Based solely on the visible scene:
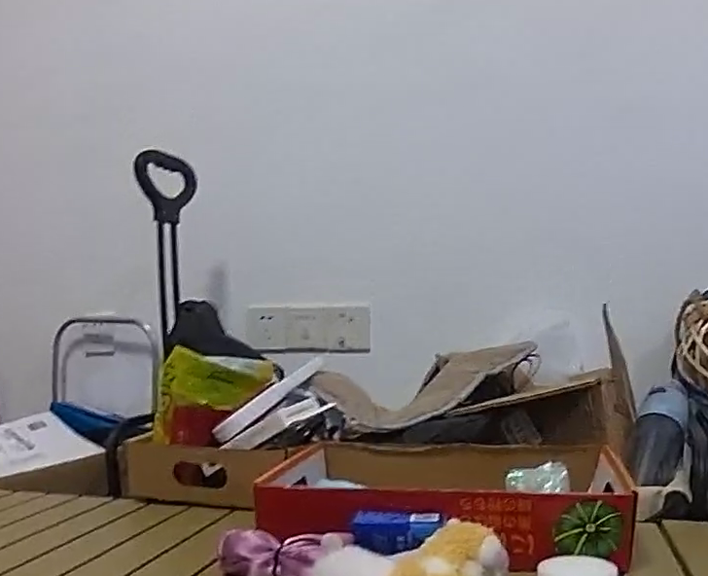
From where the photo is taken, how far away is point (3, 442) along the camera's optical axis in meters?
1.207

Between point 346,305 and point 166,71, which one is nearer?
point 346,305

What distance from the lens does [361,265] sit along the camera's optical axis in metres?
1.391

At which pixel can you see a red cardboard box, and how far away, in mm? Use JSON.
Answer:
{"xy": [444, 497], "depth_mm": 559}

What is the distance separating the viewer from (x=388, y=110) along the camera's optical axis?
1.397 m

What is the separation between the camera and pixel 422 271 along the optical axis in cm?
135.7

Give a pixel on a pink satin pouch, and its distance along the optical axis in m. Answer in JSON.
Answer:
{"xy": [274, 560], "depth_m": 0.509}

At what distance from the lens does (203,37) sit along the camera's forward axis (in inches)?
60.09

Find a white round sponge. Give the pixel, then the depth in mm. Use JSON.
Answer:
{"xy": [578, 575], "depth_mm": 452}

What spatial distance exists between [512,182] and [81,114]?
1001 mm

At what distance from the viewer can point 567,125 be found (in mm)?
1298

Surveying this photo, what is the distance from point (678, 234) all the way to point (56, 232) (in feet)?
4.357

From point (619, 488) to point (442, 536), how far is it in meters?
0.229

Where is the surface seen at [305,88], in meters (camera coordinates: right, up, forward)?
(-0.104, 0.412, 1.449)

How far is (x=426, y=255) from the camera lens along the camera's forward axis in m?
1.357

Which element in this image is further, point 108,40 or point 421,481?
point 108,40

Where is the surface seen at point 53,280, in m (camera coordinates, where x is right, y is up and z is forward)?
(-0.702, 0.043, 1.598)

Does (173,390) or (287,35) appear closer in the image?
(173,390)

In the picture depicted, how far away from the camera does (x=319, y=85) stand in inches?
56.76

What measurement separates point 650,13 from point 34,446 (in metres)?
1.409
